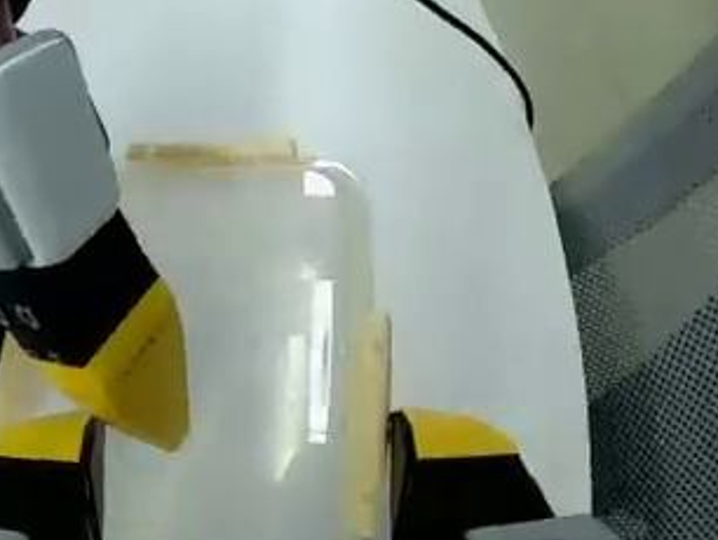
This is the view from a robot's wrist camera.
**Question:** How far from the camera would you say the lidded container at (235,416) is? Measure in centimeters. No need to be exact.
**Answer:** 20 cm

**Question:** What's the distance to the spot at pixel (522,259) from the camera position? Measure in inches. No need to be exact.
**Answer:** 9 in

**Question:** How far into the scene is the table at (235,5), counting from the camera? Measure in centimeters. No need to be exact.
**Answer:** 30 cm

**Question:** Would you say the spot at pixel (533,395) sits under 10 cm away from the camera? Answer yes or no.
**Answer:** no

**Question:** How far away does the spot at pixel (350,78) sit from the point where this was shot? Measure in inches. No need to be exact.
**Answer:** 11 in

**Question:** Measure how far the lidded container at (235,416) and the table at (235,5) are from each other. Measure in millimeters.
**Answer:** 268 mm

